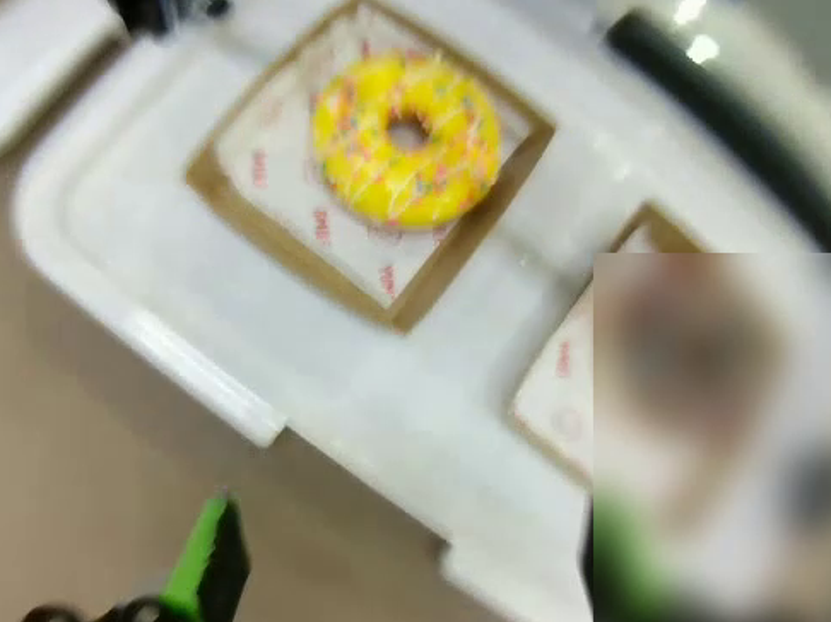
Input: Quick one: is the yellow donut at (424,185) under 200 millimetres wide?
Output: Yep
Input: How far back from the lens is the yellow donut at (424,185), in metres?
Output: 0.281 metres
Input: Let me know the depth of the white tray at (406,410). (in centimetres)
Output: 30.3 centimetres
